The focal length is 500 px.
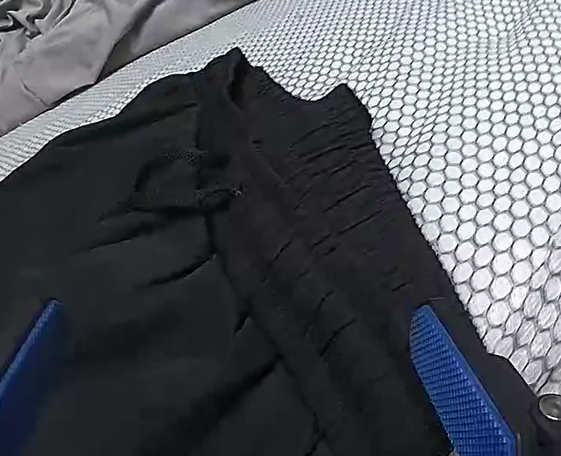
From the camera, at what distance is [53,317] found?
108 mm

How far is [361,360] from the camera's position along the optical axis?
172 millimetres

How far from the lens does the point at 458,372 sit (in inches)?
3.71

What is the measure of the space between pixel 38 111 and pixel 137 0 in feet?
0.781

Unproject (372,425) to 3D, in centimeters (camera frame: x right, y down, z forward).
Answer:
(3.2, 6.7, 16.0)

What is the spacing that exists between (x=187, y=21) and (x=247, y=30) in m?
0.159

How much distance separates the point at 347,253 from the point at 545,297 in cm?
8.4

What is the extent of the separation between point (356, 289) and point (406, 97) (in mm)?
158

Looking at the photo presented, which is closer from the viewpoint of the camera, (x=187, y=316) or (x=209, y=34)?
(x=187, y=316)

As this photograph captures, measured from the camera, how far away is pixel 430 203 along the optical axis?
0.231m

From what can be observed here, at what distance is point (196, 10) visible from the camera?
64.7cm

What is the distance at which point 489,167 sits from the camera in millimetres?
230

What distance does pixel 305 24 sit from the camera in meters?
0.472

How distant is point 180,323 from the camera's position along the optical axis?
0.214 meters

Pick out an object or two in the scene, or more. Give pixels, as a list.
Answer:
- pants (183, 265)

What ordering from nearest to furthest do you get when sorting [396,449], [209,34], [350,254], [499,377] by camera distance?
[499,377]
[396,449]
[350,254]
[209,34]

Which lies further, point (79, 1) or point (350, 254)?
point (79, 1)

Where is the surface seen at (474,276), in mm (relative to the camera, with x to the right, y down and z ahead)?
(79, 21, 196)
